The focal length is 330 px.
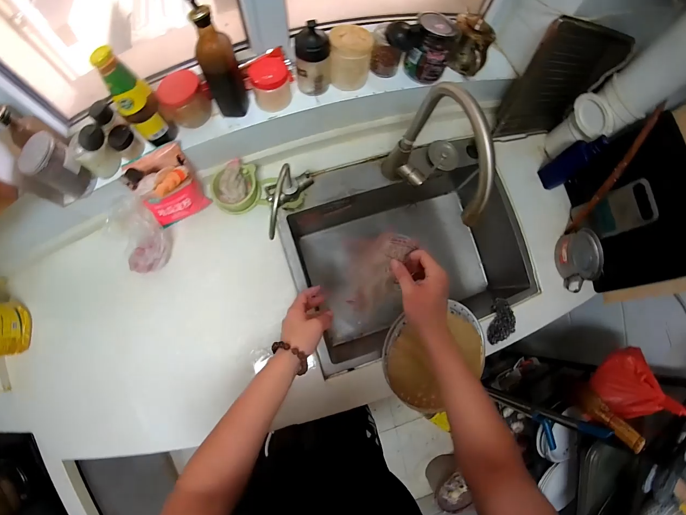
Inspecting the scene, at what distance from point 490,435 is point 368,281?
324 mm

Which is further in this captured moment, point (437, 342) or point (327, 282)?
point (327, 282)

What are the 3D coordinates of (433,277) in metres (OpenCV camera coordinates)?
(0.133, 0.028, 0.473)

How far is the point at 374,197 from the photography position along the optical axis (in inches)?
31.73

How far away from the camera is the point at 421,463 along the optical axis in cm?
138.5

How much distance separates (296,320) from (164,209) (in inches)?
15.08

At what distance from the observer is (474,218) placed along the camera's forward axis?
0.446 meters

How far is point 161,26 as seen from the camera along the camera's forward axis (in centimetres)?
103.9

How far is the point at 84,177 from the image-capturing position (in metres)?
0.498

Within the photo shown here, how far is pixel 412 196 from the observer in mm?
881

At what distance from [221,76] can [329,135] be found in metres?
0.304

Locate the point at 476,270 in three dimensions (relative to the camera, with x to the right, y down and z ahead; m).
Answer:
(0.413, 0.037, 0.970)

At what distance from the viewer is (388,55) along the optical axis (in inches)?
22.66

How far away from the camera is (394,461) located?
140.6 centimetres

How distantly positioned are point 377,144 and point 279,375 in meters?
0.578

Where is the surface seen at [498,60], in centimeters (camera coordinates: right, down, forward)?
(41.7, -50.1, 68.3)

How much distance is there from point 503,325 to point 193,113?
0.794 metres

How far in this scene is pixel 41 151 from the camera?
1.237 feet

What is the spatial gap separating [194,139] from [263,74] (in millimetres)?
193
